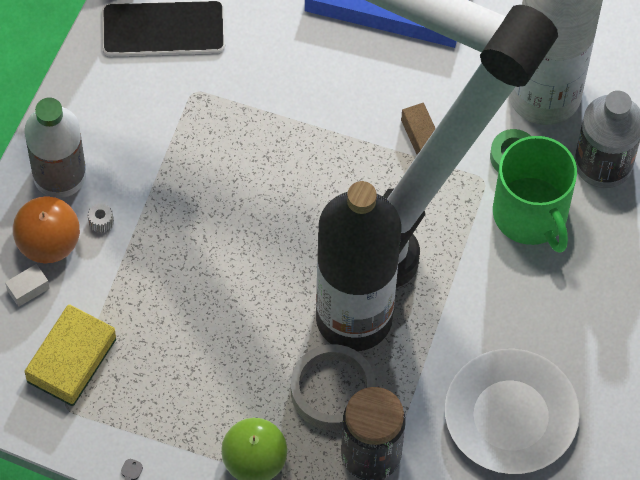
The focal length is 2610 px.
[INFO] the gear at (102, 222) depth from viewpoint: 299 cm
[INFO] the bottle at (608, 140) observed depth: 295 cm
[INFO] camera-to-mug at (535, 192) distance: 304 cm
[INFO] the spot at pixel (64, 123) depth estimate: 292 cm
[INFO] Euclidean distance the bottle at (608, 140) to the spot at pixel (558, 233): 12 cm
